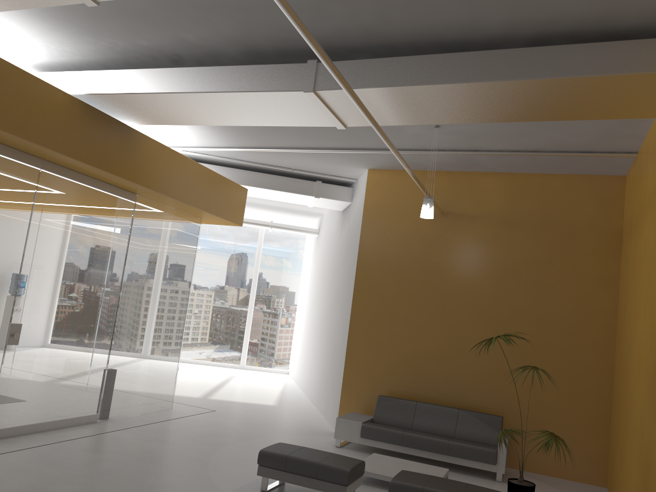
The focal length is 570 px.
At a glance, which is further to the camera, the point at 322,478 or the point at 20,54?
the point at 20,54

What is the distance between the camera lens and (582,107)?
5.30m

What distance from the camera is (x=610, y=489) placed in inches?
299

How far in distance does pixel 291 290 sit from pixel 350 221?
7.15 meters

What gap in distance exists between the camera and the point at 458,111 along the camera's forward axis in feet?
18.6

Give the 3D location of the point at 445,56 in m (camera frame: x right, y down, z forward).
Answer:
(1.06, -1.71, 5.14)

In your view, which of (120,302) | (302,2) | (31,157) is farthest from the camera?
(120,302)

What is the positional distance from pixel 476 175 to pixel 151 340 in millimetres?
5838

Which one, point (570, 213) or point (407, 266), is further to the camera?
point (407, 266)

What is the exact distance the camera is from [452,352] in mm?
8940

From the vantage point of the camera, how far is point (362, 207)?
9.97m

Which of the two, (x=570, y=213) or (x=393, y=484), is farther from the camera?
(x=570, y=213)

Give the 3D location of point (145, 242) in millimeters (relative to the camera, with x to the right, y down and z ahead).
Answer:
(-2771, -54, 8636)

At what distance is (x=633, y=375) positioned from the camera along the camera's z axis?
6.46 metres

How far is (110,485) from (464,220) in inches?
249

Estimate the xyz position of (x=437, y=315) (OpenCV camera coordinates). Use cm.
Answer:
(176, 112, 912)

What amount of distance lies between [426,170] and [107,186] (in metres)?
5.01

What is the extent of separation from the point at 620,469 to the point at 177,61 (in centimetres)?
712

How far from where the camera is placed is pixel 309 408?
1148 cm

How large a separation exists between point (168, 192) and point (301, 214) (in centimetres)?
729

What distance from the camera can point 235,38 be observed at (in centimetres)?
573

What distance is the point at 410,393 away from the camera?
29.7ft

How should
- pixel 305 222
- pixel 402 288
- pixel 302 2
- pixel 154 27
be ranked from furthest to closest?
pixel 305 222
pixel 402 288
pixel 154 27
pixel 302 2
